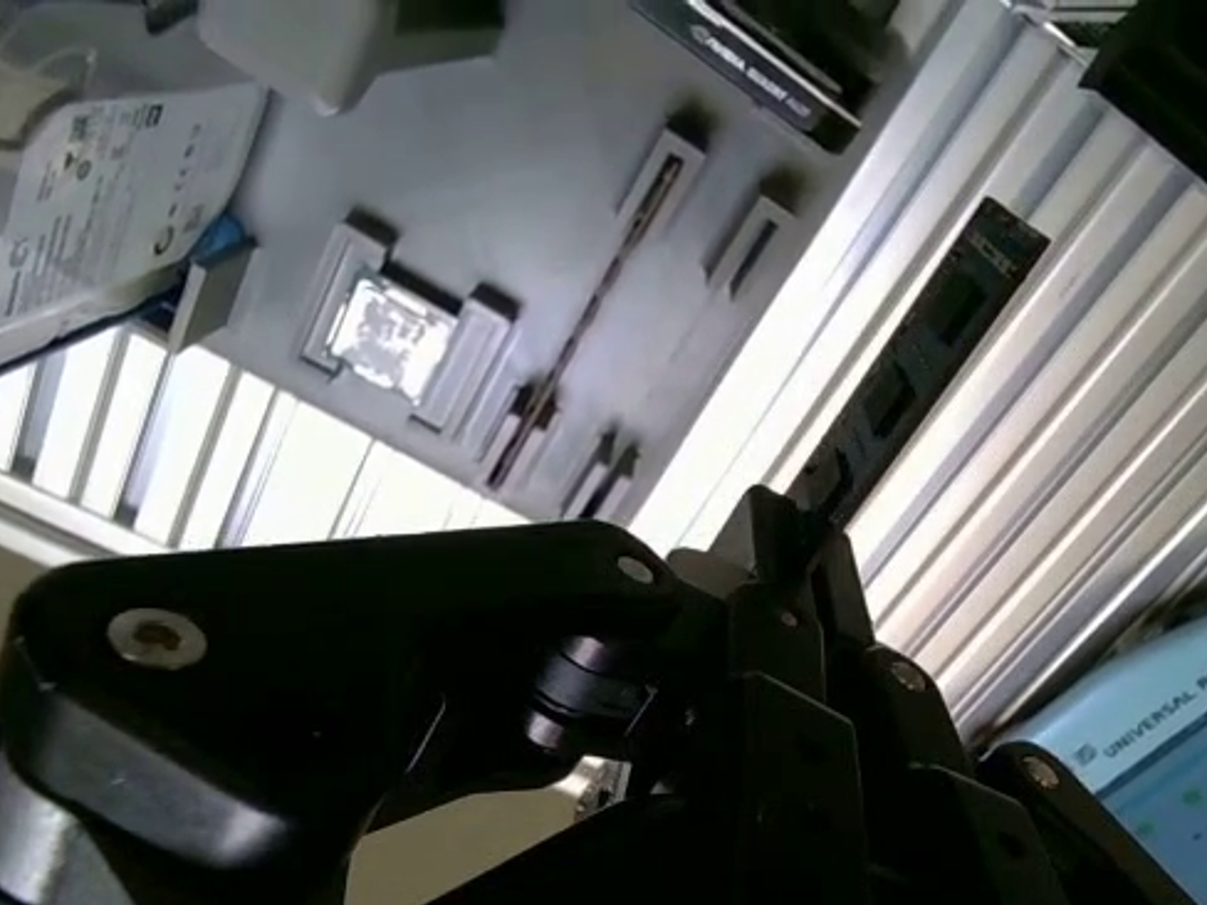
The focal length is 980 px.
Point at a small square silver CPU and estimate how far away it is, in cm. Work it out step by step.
Pixel: (387, 335)
Endpoints: (340, 311), (442, 362)
Apparent span = sqrt((442 - 340)^2 + (362 - 311)^2) = 114 px
Real span ≈ 3.8 cm
Distance from the camera = focal length * real span / apparent span = 980 * 3.8 / 114 = 32.7 cm
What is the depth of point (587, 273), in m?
0.345
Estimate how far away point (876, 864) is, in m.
0.098
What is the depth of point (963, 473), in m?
0.390
